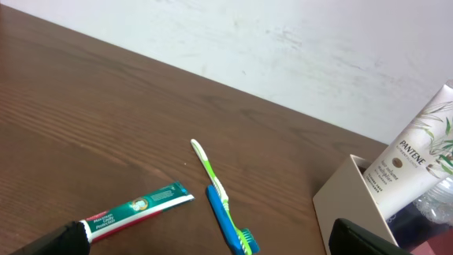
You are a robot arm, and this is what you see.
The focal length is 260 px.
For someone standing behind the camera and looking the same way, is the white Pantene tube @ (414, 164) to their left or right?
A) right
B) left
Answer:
A)
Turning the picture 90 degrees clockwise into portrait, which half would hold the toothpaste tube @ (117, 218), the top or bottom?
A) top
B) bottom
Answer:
A)
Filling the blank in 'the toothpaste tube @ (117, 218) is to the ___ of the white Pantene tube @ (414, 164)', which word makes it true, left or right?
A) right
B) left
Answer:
B)
